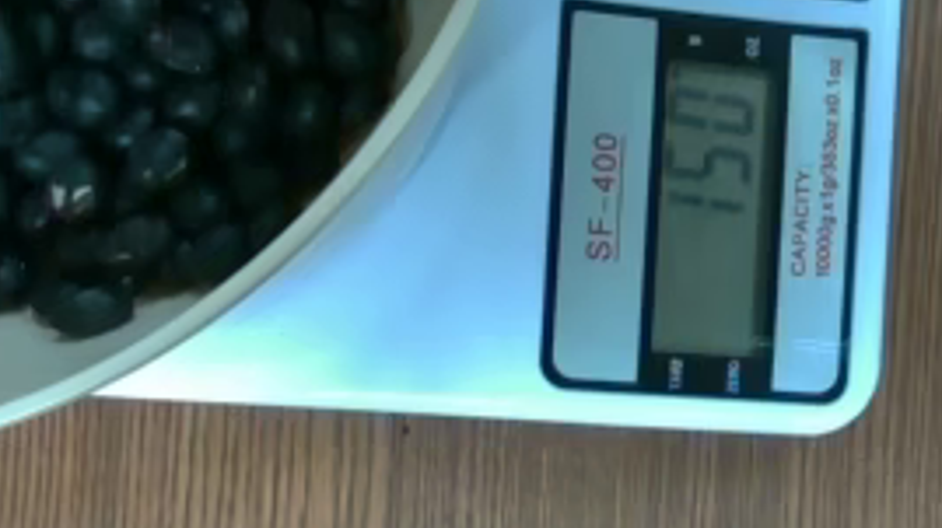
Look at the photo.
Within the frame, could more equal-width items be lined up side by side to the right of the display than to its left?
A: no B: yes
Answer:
A: no
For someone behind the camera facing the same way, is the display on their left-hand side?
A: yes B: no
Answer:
B: no
